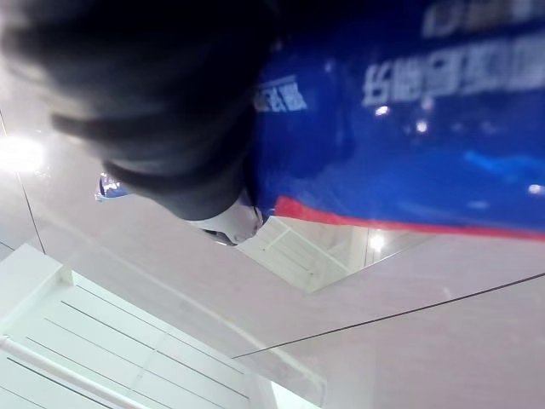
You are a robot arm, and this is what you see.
Could you check which is nearer to the camera, the tube at [408, 145] or point [287, 149]?
Answer:
the tube at [408, 145]
Tell me the distance from the camera to point [344, 95]. I need it in metres. Round it.
Answer:
0.09 m
how far is it point [114, 158] to the tube at [408, 145]
I need it in metres. Round it.
Answer:
0.09 m
Looking at this photo, would you say point [351, 93] is nearer to the camera than point [442, 14]?
Answer:
no
Please report the distance between the lens and point [223, 239]. I need it in metres. Round it.
Answer:
0.13 m
How far away from the viewer does point [481, 126] sit (metres)? Round it.
Answer:
0.08 m
I want to know how far point [114, 158] is from the camera. I need it in metres. Round it.
Answer:
0.08 m
